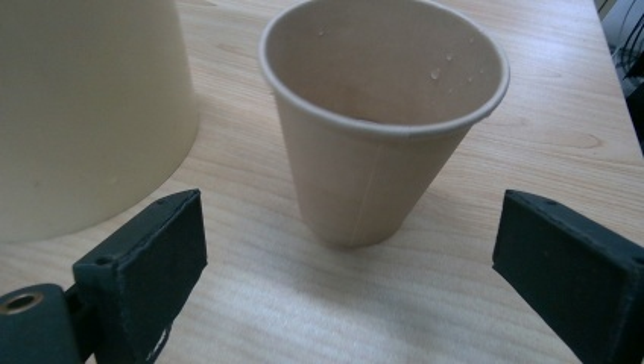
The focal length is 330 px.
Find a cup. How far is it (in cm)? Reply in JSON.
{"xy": [385, 70], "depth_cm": 13.9}
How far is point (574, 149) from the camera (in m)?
0.189
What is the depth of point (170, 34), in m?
0.147
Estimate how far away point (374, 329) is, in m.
0.128
